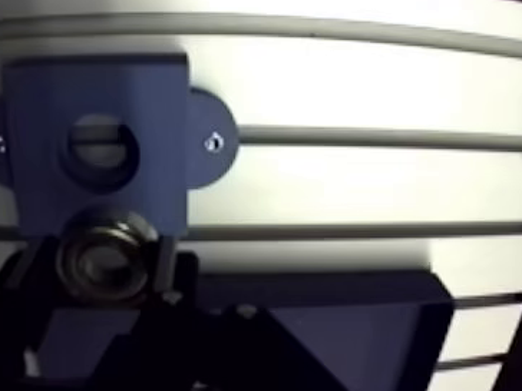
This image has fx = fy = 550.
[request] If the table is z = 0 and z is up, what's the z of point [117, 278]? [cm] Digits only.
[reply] 8
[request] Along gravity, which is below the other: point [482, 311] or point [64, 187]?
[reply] point [482, 311]
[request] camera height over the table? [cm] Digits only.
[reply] 23
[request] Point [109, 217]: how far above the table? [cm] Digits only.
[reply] 8
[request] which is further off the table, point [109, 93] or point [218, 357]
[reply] point [218, 357]
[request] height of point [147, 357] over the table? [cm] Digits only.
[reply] 15
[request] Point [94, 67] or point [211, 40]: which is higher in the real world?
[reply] point [94, 67]
